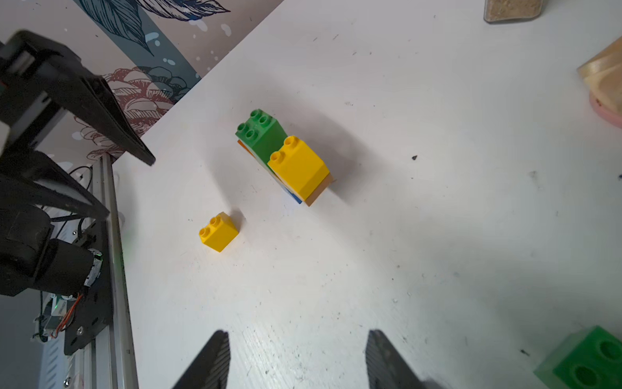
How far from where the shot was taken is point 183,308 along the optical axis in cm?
28.4

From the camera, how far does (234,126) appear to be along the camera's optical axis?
40.9 cm

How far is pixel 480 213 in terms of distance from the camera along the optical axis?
0.218 metres

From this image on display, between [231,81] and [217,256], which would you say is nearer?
[217,256]

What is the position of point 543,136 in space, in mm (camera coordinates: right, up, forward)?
(188, 44, 227)

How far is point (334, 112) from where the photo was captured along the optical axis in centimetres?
33.4

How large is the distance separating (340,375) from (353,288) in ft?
0.198

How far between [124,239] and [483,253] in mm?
447

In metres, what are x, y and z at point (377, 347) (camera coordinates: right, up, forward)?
(0.020, -0.045, 0.085)

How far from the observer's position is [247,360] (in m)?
0.232

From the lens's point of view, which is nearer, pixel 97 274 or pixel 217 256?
pixel 217 256

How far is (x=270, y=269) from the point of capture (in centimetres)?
26.4

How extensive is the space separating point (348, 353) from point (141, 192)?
1.312 feet

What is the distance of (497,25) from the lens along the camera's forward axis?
299mm

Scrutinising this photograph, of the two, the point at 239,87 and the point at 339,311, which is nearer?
the point at 339,311

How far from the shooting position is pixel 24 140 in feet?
0.586

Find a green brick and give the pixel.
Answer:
(610, 375)

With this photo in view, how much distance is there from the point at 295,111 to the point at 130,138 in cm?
21.8
